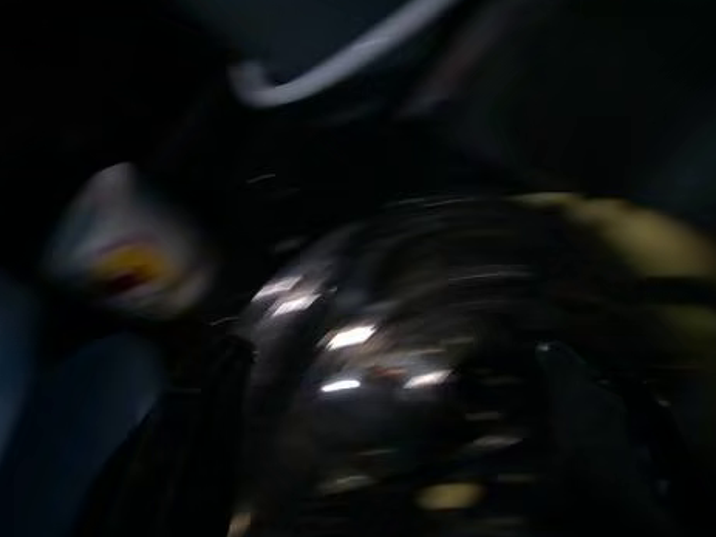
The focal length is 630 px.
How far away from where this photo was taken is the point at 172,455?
0.077 m

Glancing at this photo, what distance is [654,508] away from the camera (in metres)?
0.076

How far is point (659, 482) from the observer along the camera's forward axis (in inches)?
3.04

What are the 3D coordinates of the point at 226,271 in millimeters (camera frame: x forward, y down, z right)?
(428, 2, -89)

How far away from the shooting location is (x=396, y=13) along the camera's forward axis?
0.357 metres

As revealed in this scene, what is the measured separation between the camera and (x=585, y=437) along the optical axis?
9.2 cm

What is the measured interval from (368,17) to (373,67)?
0.049 meters

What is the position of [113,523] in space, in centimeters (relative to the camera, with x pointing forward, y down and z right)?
(6.8, 2.8, -2.7)

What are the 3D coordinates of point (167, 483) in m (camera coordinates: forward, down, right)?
(0.074, 0.025, -0.023)

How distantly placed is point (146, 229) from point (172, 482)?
341 millimetres

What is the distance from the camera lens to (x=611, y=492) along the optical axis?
0.082 metres

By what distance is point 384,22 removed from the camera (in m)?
0.364

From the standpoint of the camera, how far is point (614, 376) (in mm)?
95

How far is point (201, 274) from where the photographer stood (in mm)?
413

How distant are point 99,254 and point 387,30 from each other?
0.215 metres
